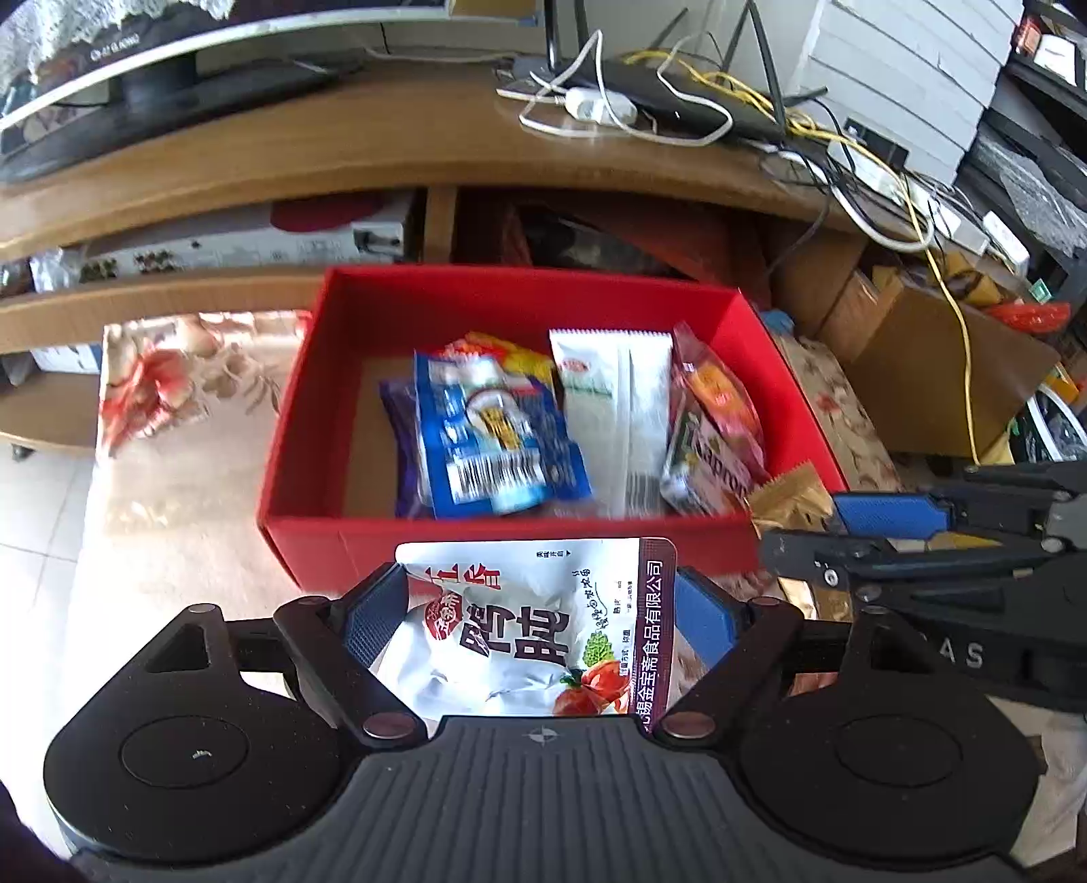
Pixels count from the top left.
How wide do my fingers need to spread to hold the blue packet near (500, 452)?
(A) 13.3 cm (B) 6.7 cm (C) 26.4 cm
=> (B) 6.7 cm
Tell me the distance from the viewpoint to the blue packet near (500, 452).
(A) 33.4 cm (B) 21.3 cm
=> (B) 21.3 cm
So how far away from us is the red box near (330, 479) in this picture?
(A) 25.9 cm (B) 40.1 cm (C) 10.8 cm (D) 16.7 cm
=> (A) 25.9 cm
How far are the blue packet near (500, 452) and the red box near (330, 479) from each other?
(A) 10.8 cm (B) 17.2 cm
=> (A) 10.8 cm
